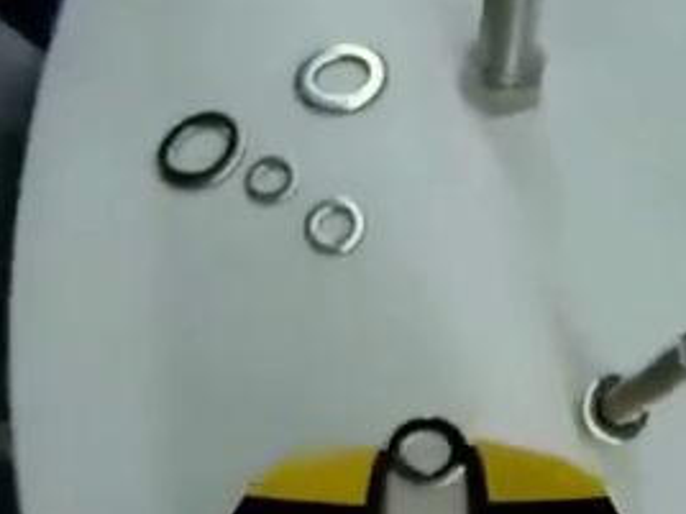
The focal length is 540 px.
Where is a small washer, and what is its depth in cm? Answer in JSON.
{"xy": [339, 103], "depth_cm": 19.9}
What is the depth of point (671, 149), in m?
0.18
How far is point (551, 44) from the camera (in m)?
0.21
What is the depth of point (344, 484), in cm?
8.6
